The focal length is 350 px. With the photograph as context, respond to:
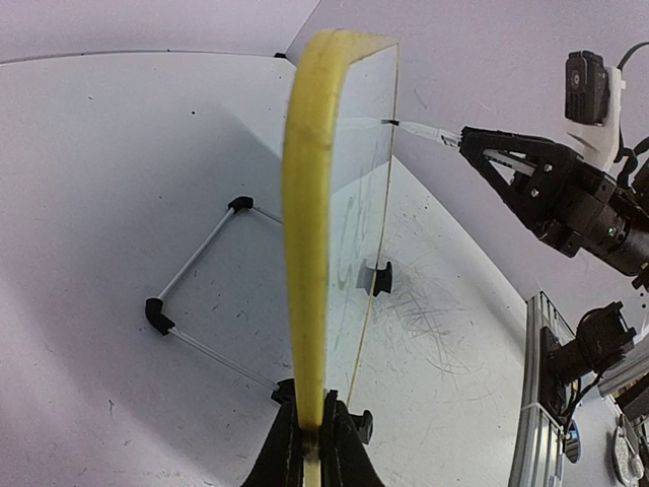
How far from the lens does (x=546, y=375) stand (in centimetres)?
40.8

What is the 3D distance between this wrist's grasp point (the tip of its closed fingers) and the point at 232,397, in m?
0.13

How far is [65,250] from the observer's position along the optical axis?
0.19 meters

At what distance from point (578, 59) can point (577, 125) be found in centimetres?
5.0

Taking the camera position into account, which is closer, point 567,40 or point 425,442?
point 425,442

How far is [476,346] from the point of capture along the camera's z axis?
38.9 cm

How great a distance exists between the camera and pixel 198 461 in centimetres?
16.2

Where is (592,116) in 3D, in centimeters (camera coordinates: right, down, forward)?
(19.5, -8.5, 17.8)

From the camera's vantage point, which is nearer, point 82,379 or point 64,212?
point 82,379

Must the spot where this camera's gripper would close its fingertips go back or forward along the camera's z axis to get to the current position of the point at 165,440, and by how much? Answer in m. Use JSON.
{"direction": "forward", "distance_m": 0.066}

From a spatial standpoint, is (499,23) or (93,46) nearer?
(93,46)

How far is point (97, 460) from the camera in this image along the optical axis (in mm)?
131

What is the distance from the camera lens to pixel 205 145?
1.137ft

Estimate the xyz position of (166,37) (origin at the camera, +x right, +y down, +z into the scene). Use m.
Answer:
(-0.238, -0.319, 0.453)

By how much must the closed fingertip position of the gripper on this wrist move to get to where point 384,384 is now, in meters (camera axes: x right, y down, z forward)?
(0.059, 0.074, 0.181)

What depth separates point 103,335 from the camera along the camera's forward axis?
0.18 m

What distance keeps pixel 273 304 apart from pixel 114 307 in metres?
0.12

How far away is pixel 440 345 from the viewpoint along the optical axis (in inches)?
13.79

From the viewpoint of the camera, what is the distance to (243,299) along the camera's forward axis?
10.05 inches

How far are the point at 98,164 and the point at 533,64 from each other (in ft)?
2.14

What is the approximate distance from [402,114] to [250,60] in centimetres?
30.5

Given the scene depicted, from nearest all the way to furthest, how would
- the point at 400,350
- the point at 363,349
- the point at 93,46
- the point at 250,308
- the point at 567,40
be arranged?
the point at 250,308
the point at 363,349
the point at 400,350
the point at 93,46
the point at 567,40

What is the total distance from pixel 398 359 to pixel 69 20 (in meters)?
0.55

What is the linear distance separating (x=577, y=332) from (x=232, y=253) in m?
0.51

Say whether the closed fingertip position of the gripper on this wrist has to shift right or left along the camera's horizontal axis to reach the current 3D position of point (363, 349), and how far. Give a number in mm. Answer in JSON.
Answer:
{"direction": "right", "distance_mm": 41}

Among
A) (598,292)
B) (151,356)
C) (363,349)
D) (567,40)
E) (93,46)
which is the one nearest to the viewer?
(151,356)

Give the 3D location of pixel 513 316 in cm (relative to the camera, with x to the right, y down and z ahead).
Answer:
(33.6, 13.4, 51.1)
